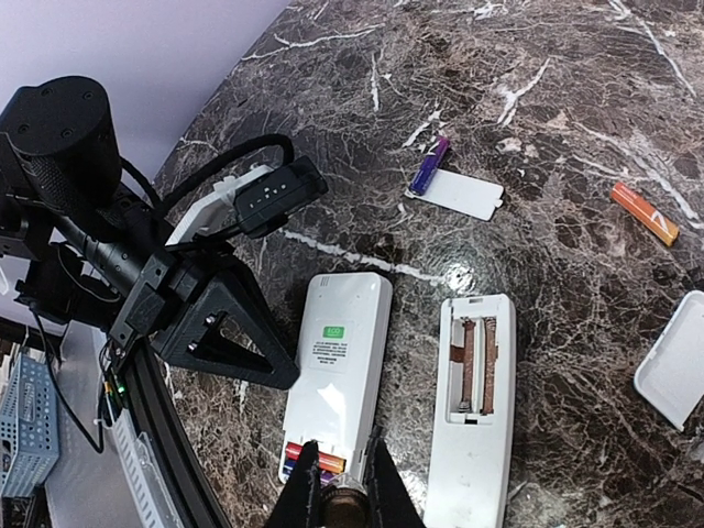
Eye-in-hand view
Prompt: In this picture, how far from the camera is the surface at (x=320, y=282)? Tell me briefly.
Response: Maybe 23.8 cm.

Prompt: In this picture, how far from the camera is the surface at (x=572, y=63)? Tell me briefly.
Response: Maybe 20.0 cm.

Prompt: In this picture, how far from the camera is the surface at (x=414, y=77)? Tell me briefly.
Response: Maybe 28.2 cm.

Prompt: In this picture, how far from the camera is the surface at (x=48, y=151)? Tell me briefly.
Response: Maybe 13.1 cm.

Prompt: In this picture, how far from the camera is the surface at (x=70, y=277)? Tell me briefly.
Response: Maybe 36.6 cm.

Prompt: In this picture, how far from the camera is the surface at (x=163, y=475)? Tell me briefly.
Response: Maybe 28.9 cm.

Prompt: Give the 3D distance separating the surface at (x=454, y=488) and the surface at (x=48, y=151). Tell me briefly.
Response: Looks like 23.9 cm.

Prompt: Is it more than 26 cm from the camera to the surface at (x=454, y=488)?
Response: Nope.

